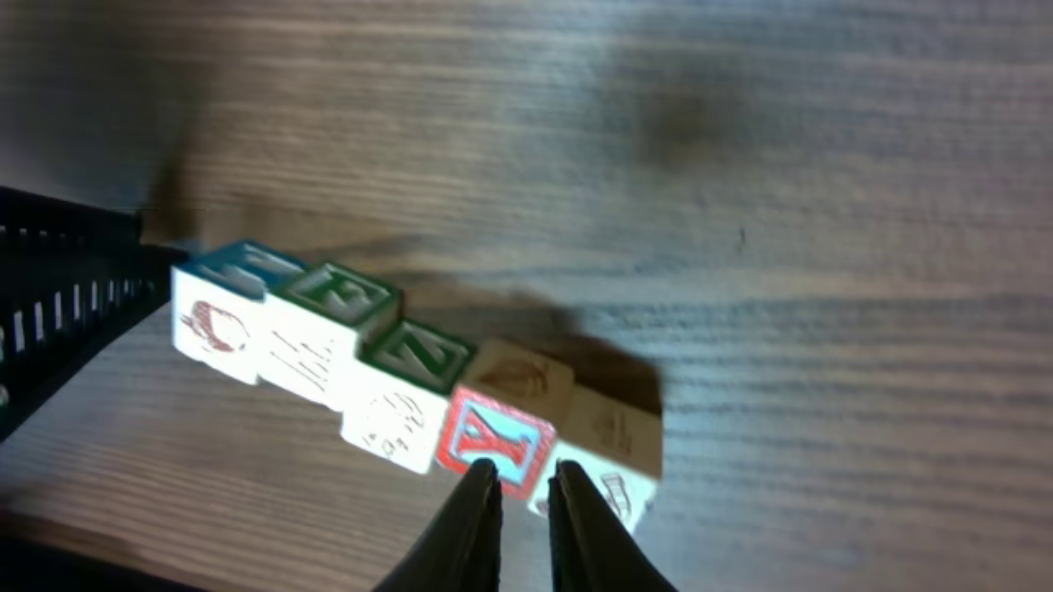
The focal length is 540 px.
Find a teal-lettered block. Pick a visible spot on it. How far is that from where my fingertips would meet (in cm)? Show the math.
Where the fingertips would meet: pixel (520, 490), depth ≈ 9.5 cm
Teal-lettered block: pixel (331, 309), depth ≈ 15.3 cm
Forward = object depth − fingertip depth = 15.3 − 9.5 = 5.8 cm
Right of the fingertips ≈ -5.4 cm
Down from the fingertips ≈ -3.0 cm
Distance = √(forward² + right² + down²) = √(5.8² + (-5.4)² + (-3.0)²) = 8.5 cm
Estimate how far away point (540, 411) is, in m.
0.14
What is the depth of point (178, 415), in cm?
22.7
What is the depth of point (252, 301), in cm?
15.2
